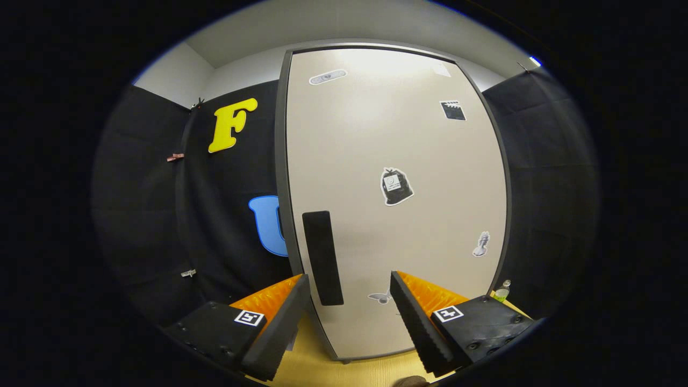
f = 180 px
I need to know: is the point at [215, 148] nearer the camera than the point at [448, 164] is? (Y/N)
N

Please estimate how far the point at [331, 156] lies from the point at [230, 124]. Measure in centimeters. Leave out the unit.
83.1

Tell me the distance from the viewpoint to the dark handle @ [322, 258]. Measure in centimeters. Leave out the unit.
21.5

